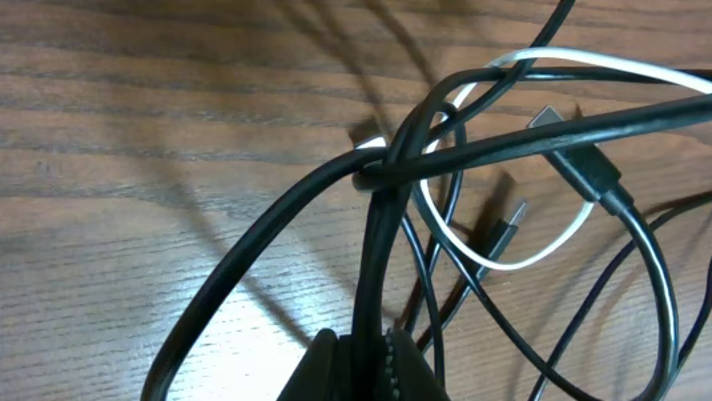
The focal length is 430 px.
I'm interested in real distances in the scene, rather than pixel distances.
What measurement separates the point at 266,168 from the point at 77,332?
90mm

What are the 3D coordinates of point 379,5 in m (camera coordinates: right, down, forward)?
(0.009, -0.075, 0.166)

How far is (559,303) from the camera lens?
0.765ft

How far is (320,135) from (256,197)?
3.5 cm

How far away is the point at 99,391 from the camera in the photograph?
16.4cm

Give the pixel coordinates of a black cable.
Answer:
[378, 249]

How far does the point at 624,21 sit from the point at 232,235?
0.683 ft

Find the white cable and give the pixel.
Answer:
(559,53)

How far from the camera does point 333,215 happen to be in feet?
0.59

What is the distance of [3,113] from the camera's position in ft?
0.45

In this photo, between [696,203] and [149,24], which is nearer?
[149,24]

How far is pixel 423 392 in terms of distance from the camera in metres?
0.07

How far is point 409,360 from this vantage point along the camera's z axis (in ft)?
0.25

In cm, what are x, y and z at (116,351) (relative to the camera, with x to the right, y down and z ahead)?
(-9.0, 5.6, 16.3)

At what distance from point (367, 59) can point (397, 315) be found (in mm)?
113

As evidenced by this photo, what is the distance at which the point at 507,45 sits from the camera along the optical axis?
18.8cm

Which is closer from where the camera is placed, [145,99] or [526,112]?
[145,99]

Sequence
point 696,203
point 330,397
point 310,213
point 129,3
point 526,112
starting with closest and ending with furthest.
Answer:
point 330,397, point 129,3, point 310,213, point 526,112, point 696,203

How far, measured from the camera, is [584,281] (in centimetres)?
23.6
